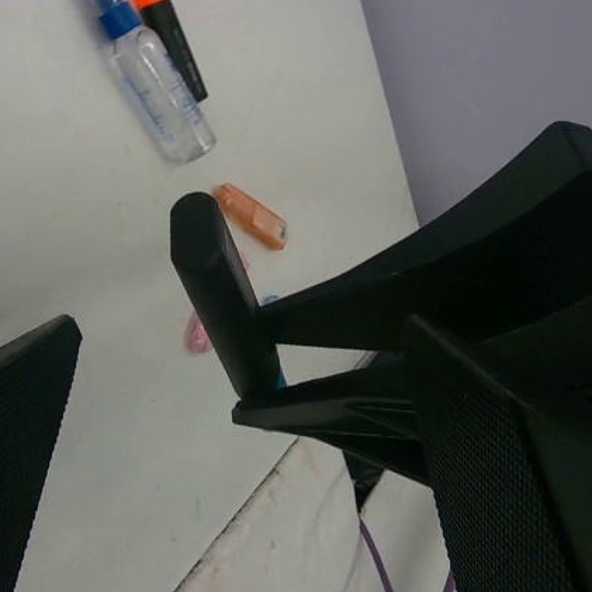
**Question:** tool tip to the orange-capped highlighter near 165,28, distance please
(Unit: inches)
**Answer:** ~12.0 in.

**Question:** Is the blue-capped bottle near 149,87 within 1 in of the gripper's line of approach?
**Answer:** No.

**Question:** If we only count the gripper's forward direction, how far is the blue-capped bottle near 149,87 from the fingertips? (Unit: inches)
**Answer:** ~9.4 in.

